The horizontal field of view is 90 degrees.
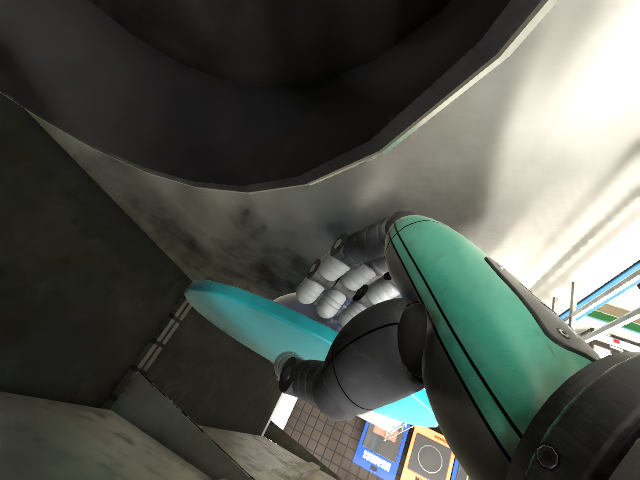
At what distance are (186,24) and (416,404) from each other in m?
0.252

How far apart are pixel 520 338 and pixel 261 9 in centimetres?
13.5

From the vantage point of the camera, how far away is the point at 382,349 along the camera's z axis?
0.312 feet

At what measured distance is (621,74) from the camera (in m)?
0.093

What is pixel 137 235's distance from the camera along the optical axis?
47.6 cm

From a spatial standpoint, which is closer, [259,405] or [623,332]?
[259,405]

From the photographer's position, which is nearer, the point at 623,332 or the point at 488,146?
the point at 488,146

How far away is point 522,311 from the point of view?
0.268 ft

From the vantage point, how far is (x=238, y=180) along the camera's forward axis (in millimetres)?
107

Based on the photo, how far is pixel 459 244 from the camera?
11.0cm

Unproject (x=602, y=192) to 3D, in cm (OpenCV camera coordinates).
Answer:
(10.8, -1.8, 12.3)

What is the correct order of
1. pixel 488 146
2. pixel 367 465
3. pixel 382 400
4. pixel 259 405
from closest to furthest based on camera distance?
pixel 382 400, pixel 488 146, pixel 259 405, pixel 367 465

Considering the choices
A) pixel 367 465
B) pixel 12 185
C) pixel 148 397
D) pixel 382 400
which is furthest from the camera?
pixel 367 465

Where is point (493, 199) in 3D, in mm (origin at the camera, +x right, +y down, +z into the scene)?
(80, -19, 148)

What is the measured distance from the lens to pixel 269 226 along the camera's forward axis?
274 millimetres

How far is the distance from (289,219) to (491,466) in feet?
0.665

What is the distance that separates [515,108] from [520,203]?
4.8cm

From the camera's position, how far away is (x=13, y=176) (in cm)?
32.0

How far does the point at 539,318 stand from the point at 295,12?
0.124 m

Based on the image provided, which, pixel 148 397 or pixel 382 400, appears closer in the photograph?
pixel 382 400

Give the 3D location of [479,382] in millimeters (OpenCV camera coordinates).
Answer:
(35, 31, 70)

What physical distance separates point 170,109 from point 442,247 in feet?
0.423

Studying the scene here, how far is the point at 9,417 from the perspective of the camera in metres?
0.313
